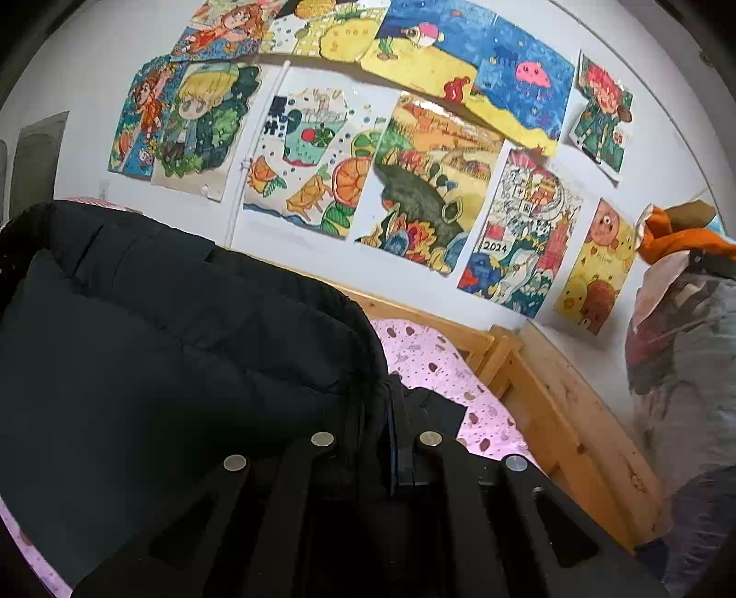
What depth does the camera see the point at column 488, row 370 at, in m?
Roughly 0.645 metres from the viewpoint.
I need to know: is the point at column 321, row 481 over 0.03 metres from the camera? Answer yes or no.
yes
What is the distance between the point at column 488, row 370 and the point at column 321, row 481, measured point to point, in m?
It's about 0.665 metres.
The point at column 237, row 108 or the point at column 496, row 422, farther from camera?
It would be the point at column 237, row 108.
Given 0.32 metres, is the point at column 427, row 73 nearer the camera than that? Answer yes or no.
no
What distance is the point at column 191, row 127 from the camera at, in m?
Roughly 0.492 metres from the viewpoint.
Camera-to-point at column 411, row 341 range, in m?
The camera is 0.471 metres from the point at column 411, row 341.
